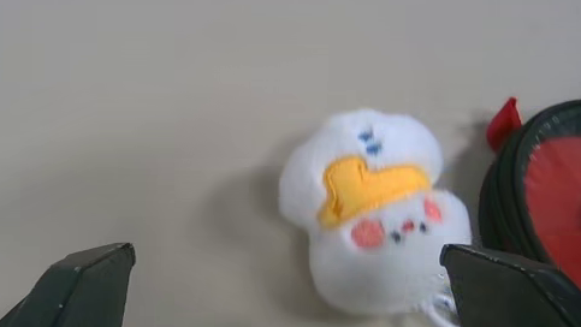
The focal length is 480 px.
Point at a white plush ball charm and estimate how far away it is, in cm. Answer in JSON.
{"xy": [372, 210], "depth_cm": 13.8}
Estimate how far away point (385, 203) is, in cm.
13.9
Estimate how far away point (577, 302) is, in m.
0.069
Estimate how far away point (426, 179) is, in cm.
15.0
